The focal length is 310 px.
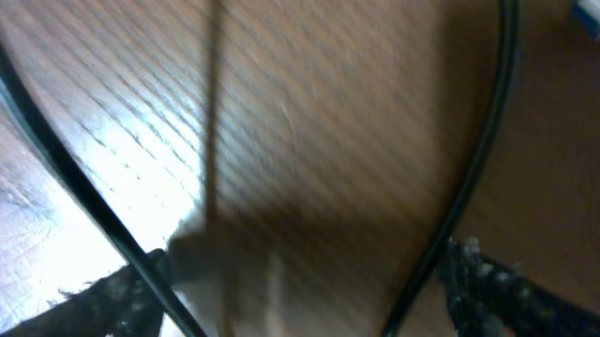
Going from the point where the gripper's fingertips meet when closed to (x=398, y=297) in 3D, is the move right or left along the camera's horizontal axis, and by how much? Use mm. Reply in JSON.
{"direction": "right", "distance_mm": 33}

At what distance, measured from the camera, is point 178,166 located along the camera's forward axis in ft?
0.305

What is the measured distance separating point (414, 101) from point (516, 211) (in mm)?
47

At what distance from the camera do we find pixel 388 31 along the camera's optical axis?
87mm

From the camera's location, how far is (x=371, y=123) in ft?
0.298

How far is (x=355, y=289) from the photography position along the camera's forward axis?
3.85 inches

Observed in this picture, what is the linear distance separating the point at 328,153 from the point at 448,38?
1.89 inches

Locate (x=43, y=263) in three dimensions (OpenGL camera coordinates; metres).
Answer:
(-0.082, -0.031, -0.098)

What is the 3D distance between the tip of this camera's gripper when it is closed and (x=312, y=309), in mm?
13

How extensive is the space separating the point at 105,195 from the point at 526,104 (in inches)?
5.16

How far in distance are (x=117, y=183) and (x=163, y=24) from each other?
0.050 m

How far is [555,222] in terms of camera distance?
0.094 m

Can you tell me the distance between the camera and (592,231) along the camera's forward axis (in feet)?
0.310

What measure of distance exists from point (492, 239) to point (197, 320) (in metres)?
0.099

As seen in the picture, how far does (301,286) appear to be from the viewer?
3.85 inches

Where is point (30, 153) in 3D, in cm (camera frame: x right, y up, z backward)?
(-8.2, 0.4, -9.3)

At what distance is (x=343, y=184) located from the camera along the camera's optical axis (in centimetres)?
9.3

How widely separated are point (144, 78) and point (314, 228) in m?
0.068

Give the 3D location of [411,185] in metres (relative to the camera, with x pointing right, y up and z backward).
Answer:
(0.035, -0.006, -0.093)

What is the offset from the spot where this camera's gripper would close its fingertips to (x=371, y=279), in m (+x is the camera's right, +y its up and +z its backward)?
(0.024, -0.001, -0.003)

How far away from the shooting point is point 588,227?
9.4cm
